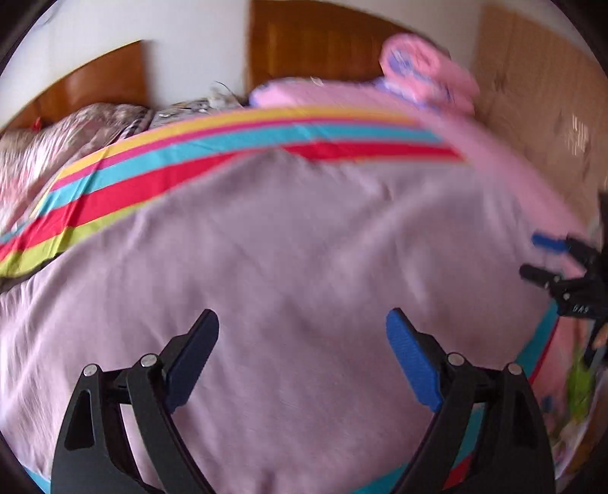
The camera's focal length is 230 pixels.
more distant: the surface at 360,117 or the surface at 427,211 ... surface at 360,117
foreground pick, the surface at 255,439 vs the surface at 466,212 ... surface at 255,439
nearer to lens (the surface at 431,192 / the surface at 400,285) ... surface at 400,285
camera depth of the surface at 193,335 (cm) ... 8.5
